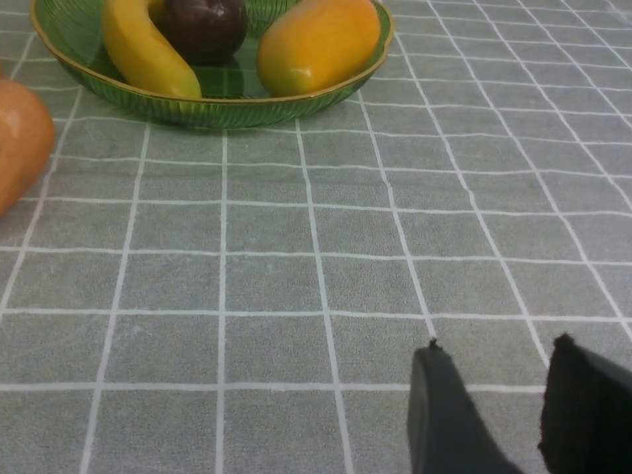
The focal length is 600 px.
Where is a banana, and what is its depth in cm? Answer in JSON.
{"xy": [147, 60], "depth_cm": 37.9}
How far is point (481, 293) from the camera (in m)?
0.297
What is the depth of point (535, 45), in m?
0.509
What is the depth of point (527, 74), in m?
0.470
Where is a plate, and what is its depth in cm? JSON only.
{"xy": [235, 106], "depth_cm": 35.4}
